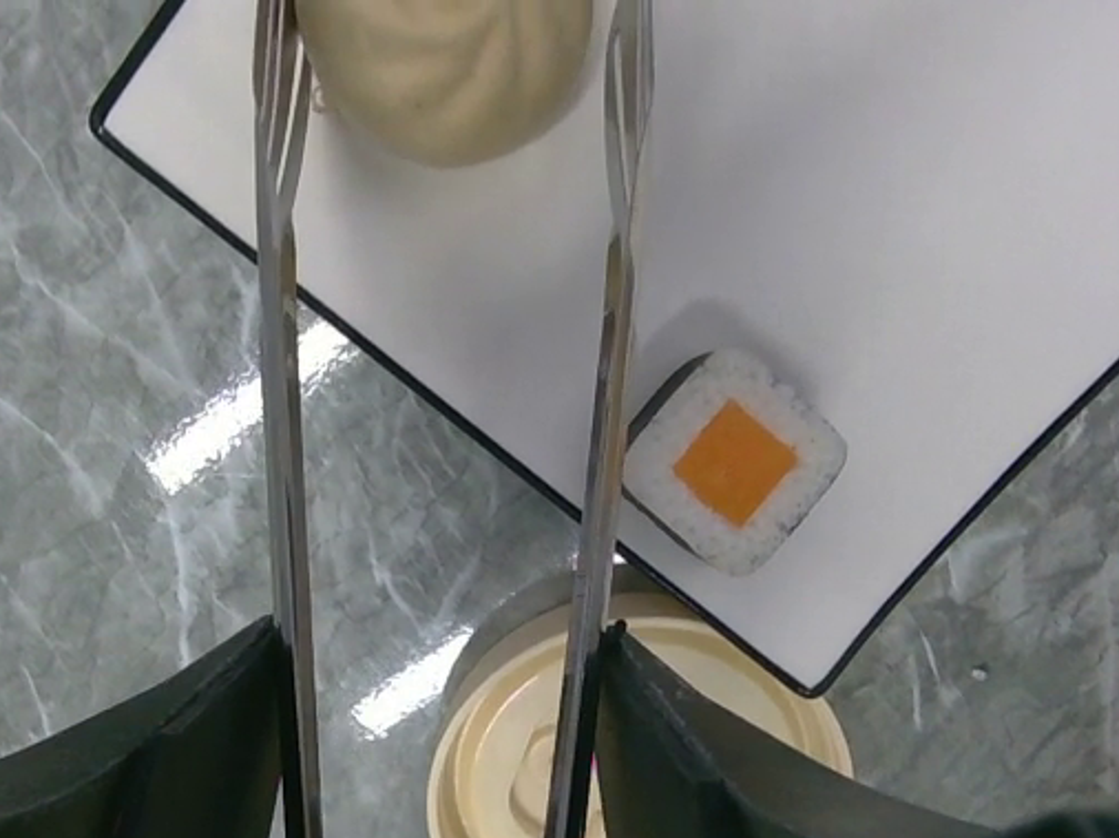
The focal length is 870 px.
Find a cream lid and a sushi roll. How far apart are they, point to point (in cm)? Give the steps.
Cream lid: pixel (728, 677), depth ≈ 23.5 cm
Sushi roll: pixel (737, 458), depth ≈ 19.0 cm
Gap in the image plane ≈ 5.6 cm
Depth gap = 23.5 − 19.0 = 4.5 cm
Straight-line distance = √(gap in the image plane² + depth gap²) = √(5.6² + 4.5²) = 7.2 cm
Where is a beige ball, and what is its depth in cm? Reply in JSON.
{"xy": [443, 67], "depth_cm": 16.0}
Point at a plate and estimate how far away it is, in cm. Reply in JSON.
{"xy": [969, 222], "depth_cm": 19.5}
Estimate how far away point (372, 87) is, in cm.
16.5
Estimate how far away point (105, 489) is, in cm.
23.3
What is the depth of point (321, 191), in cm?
19.1
